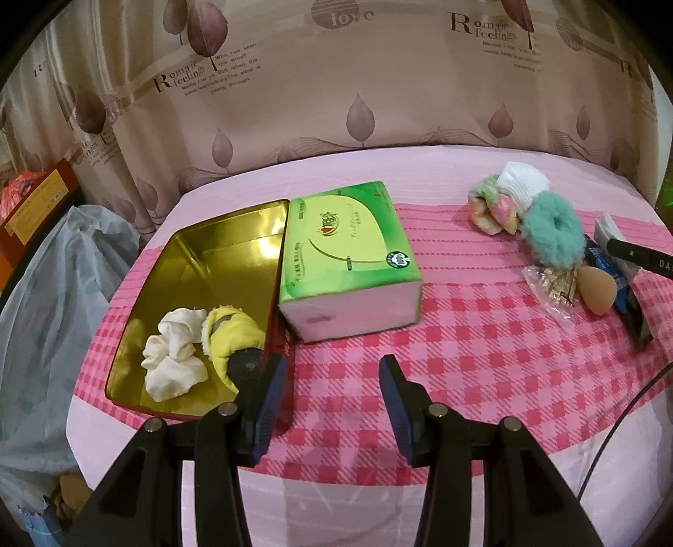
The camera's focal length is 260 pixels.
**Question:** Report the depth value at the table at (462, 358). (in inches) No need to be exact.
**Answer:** 7

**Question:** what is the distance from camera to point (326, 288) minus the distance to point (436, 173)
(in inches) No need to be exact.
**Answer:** -7

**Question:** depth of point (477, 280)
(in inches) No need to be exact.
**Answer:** 8

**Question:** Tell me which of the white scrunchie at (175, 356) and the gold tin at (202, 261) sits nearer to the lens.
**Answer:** white scrunchie

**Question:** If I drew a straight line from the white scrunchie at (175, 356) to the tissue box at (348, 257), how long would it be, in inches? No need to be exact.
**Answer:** 6

